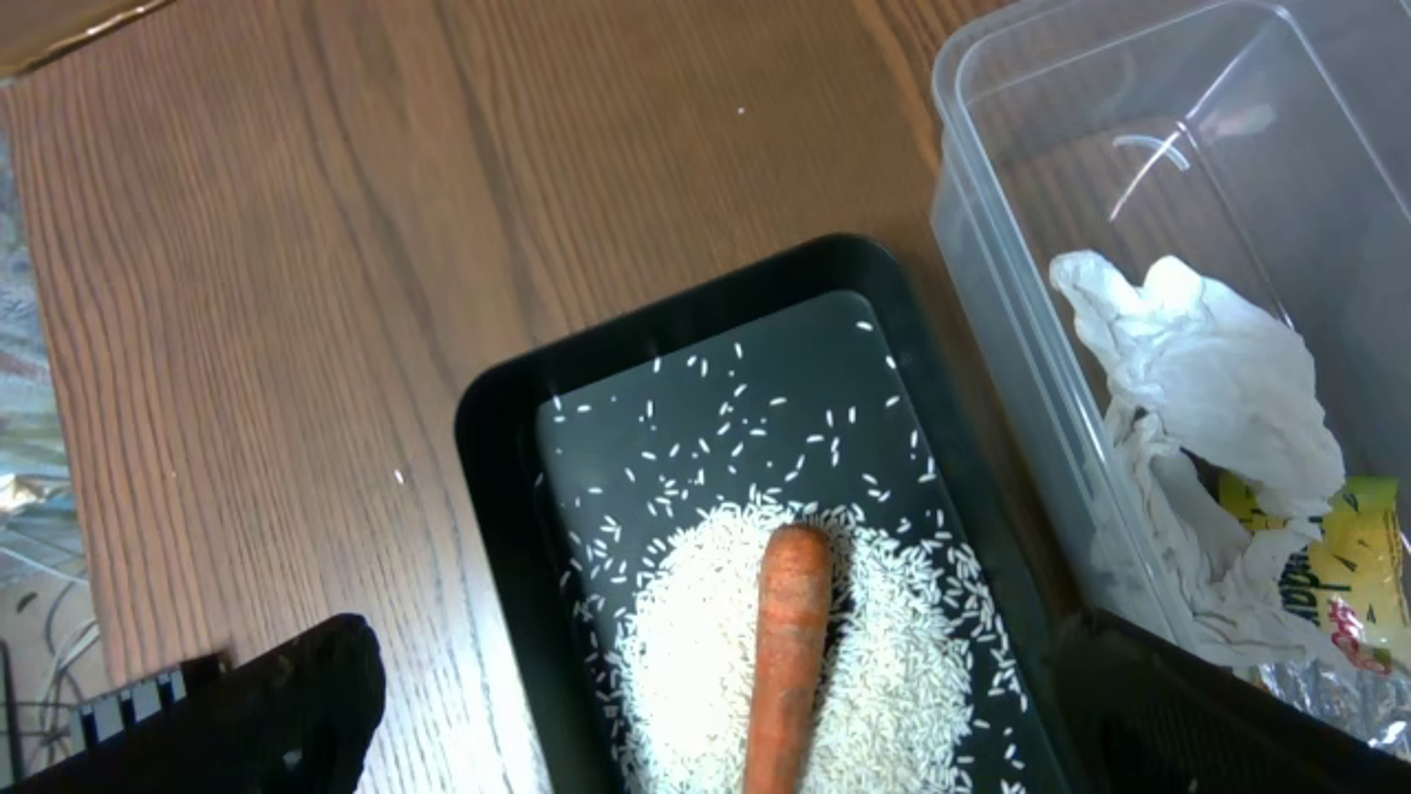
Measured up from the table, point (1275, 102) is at 5 cm.
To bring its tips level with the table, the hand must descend 21 cm.
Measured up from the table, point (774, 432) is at 0 cm.
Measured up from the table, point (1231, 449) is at 3 cm.
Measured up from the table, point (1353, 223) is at 5 cm.
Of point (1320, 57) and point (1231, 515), point (1231, 515) is lower.
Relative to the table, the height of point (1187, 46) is 5 cm.
